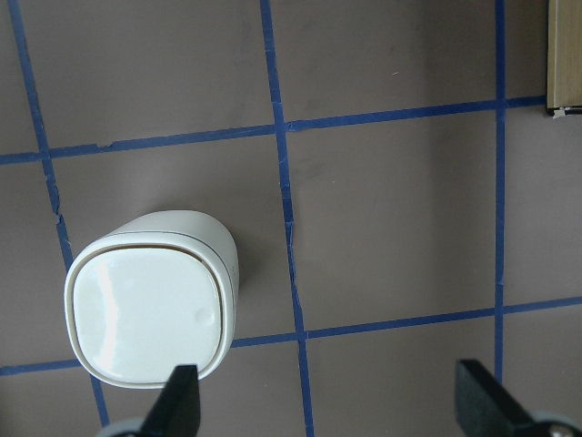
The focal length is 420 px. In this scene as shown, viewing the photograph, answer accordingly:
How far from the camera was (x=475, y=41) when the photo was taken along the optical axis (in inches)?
16.99

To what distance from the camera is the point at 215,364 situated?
13.67 inches

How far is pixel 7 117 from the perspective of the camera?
417 mm

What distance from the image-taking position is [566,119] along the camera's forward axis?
0.455m

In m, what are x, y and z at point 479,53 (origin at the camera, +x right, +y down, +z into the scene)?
(0.190, -0.168, 0.434)

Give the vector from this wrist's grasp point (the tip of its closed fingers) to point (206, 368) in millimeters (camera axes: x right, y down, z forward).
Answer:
(-85, 66, 188)

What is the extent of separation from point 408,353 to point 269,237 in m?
0.222

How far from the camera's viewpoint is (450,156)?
457 millimetres

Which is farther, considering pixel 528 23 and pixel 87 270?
pixel 528 23

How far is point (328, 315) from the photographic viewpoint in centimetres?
49.0

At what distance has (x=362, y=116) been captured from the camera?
0.442m

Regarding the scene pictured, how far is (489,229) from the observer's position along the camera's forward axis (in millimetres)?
478

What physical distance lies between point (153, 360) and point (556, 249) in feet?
1.480

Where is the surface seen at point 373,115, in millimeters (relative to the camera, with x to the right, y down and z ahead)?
(81, -106, 442)

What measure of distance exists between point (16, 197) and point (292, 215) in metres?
0.288

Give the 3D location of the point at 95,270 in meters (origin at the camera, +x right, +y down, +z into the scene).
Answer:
(-0.154, 0.042, 0.322)

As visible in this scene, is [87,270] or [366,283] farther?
[366,283]

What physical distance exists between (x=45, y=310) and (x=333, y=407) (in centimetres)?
35.3

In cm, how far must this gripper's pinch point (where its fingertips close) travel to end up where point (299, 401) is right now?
39.0

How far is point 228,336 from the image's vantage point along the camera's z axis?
1.138 ft

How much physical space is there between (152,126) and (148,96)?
0.030 meters

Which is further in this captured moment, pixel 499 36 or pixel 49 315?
pixel 49 315

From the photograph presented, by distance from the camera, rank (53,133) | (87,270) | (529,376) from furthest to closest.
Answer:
(529,376), (53,133), (87,270)

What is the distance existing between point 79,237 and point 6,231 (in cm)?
7.4

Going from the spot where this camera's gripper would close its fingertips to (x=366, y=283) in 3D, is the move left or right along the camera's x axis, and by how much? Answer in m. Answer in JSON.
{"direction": "right", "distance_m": 0.070}

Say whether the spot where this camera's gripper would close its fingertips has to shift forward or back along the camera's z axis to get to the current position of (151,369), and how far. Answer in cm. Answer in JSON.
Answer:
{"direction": "forward", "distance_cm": 18.5}

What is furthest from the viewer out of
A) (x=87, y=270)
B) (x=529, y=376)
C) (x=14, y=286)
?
(x=529, y=376)
